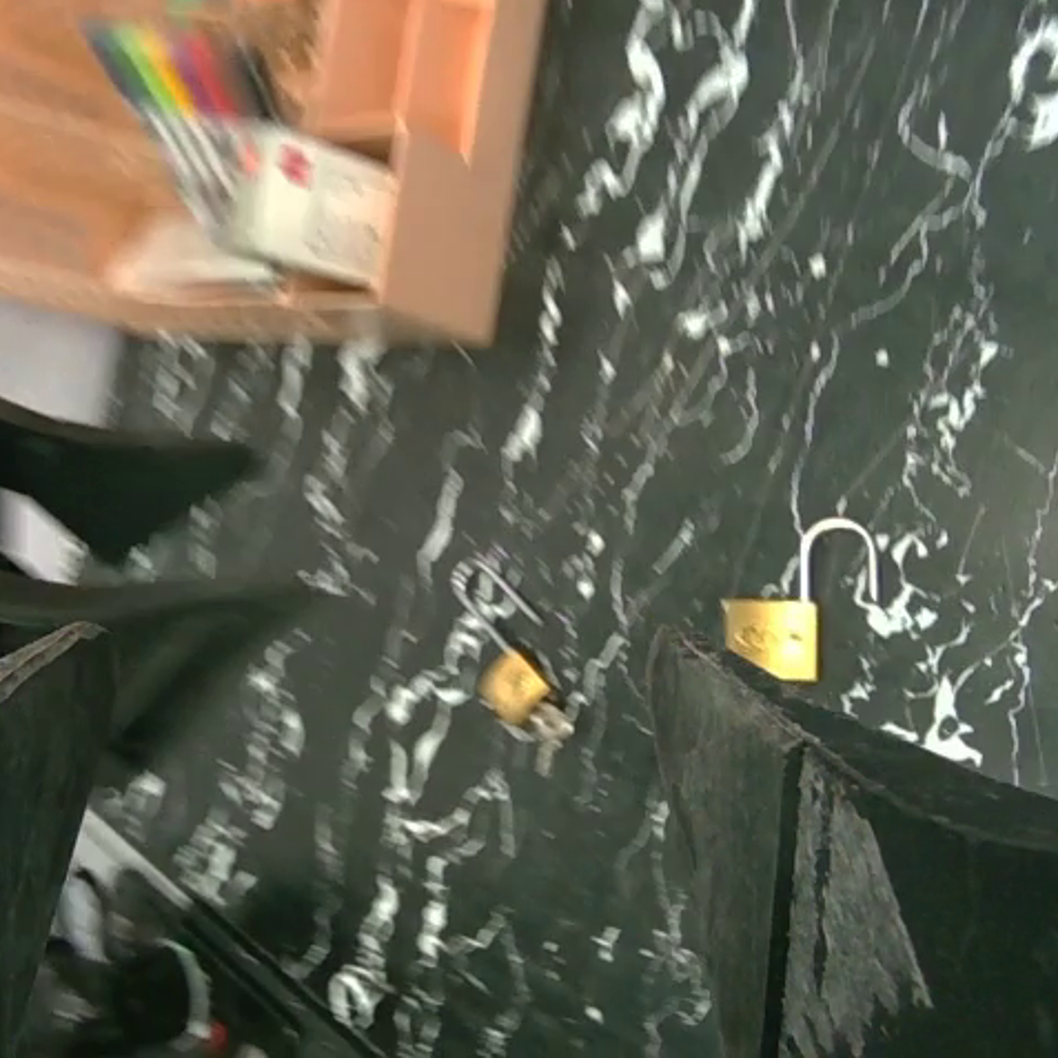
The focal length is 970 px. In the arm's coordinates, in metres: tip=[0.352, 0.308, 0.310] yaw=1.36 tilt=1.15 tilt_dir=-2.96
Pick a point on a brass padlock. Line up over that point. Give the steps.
Brass padlock: at (772, 626)
Spot straight below the gripper: (889, 651)
Gap right in the picture ~ -0.041 m
Gap up in the picture ~ 0.011 m
Picture right, in the arm's axes = (cos(yaw), sin(yaw)) = (cos(1.36), sin(1.36)) = (0.209, 0.978)
Picture up, in the arm's axes = (-sin(yaw), cos(yaw)) = (-0.978, 0.209)
Move = gap right * picture right + gap up * picture up = -0.041 * (0.209, 0.978) + 0.011 * (-0.978, 0.209) = (-0.019, -0.038) m
Target = tip + move = (0.352, 0.308) + (-0.019, -0.038) = (0.333, 0.270) m
Distance to move = sqrt((-0.019)**2 + (-0.038)**2) = 0.042 m
Lined up before the move (within 0.02 m)? 0.042 >= 0.02, so no
